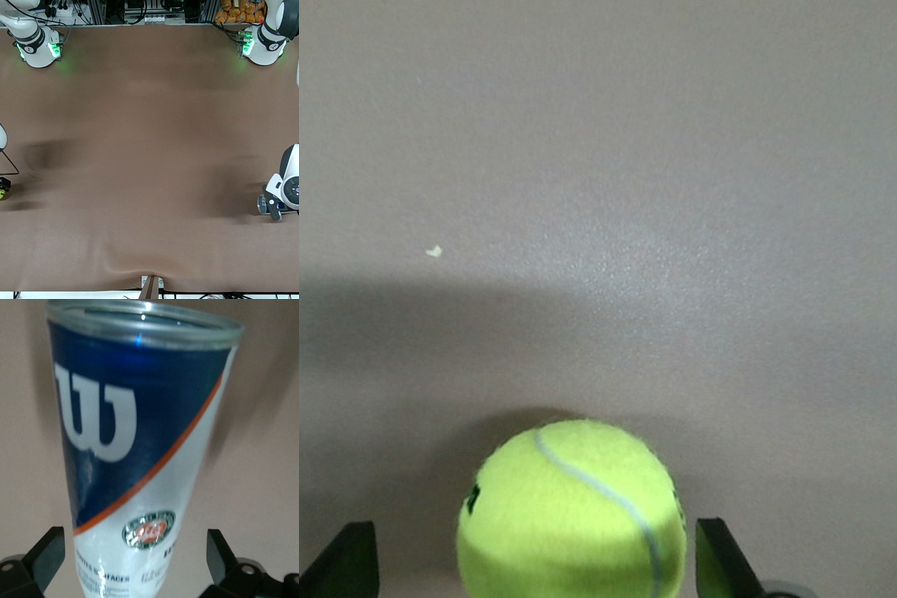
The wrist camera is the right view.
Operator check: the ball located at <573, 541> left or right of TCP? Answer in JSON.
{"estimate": "right"}
